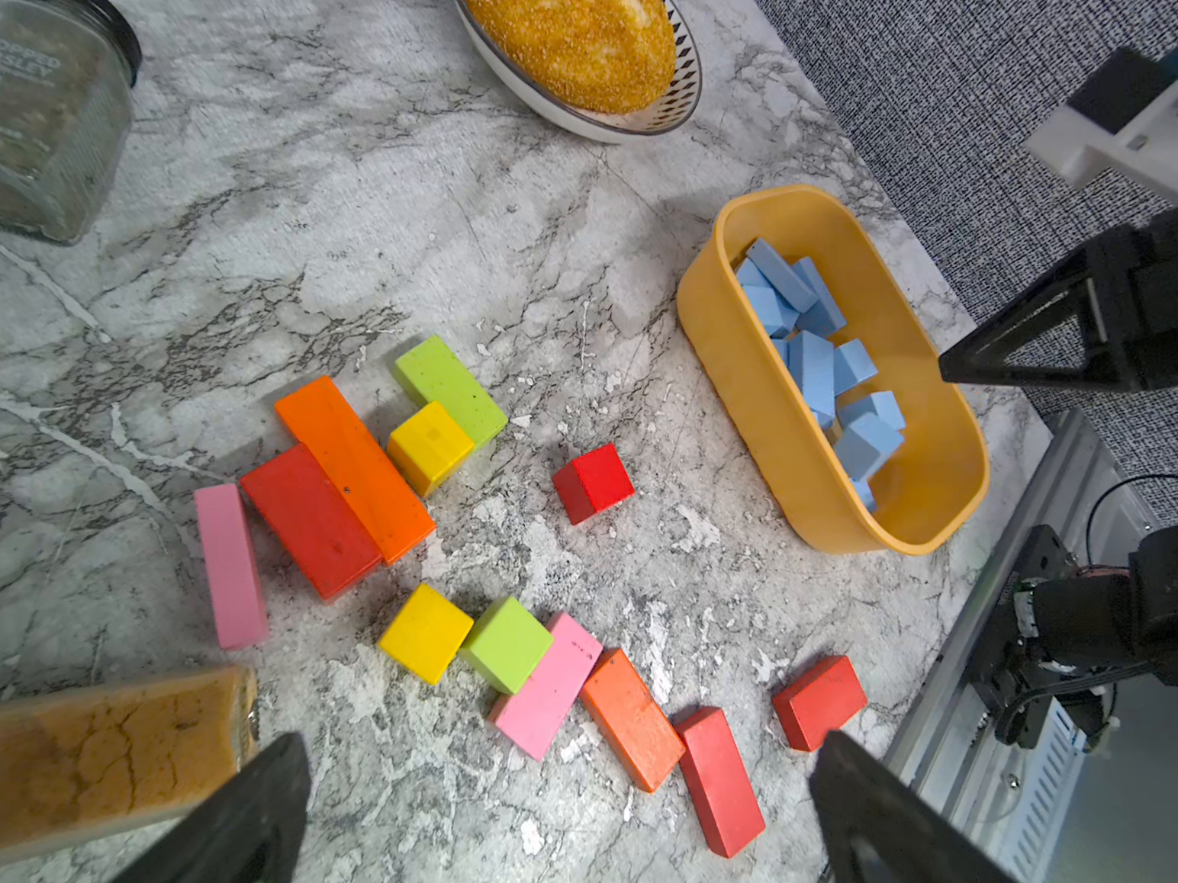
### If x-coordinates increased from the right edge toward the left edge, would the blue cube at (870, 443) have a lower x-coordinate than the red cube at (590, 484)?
Yes.

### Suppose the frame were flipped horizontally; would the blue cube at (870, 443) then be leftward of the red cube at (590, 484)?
Yes.

